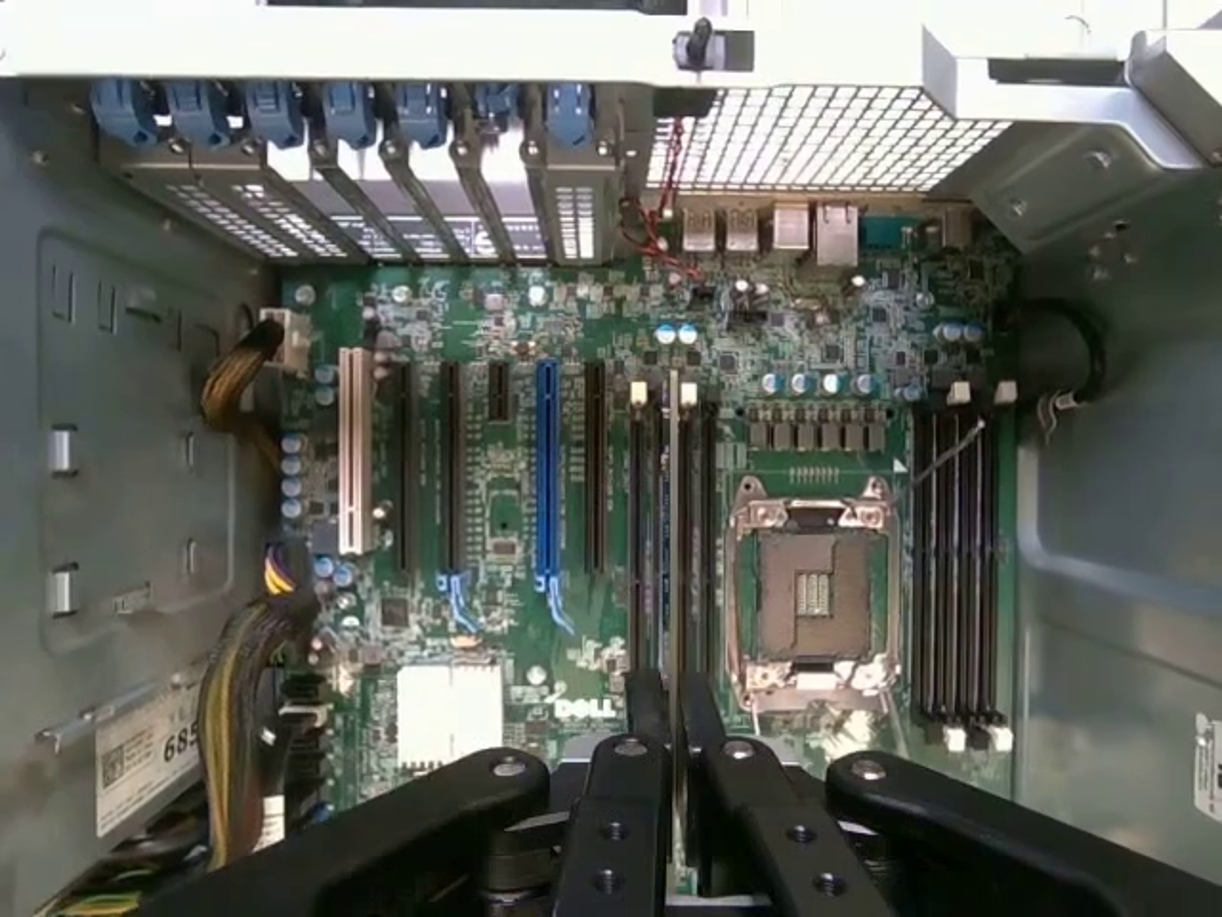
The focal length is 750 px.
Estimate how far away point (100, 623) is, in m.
0.22
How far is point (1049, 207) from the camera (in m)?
0.25
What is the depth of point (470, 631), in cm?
32.6
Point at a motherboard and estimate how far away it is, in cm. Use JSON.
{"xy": [562, 478], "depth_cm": 32.7}
